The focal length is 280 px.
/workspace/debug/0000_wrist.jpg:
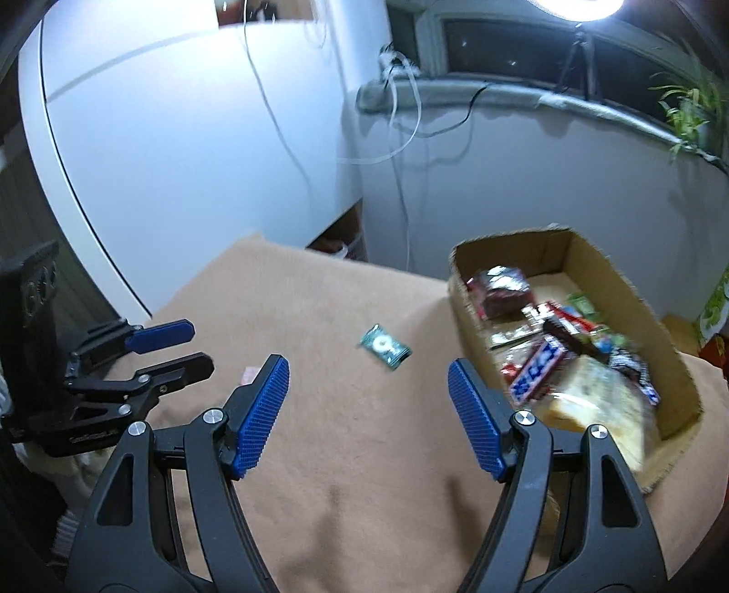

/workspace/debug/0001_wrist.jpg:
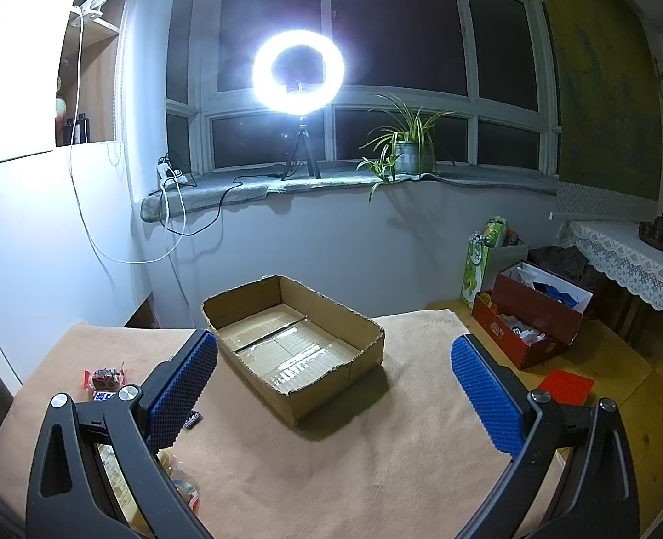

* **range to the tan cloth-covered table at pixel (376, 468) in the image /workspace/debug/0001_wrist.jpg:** 0.237 metres
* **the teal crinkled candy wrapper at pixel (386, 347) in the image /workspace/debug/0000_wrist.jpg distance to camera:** 0.255 metres
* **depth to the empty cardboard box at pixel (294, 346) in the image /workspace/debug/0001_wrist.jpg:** 0.425 metres
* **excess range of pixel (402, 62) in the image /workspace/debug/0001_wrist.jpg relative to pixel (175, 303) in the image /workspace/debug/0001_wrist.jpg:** 0.378 metres
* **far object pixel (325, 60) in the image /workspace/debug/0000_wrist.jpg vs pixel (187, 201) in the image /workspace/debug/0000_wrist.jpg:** pixel (325, 60) in the image /workspace/debug/0000_wrist.jpg
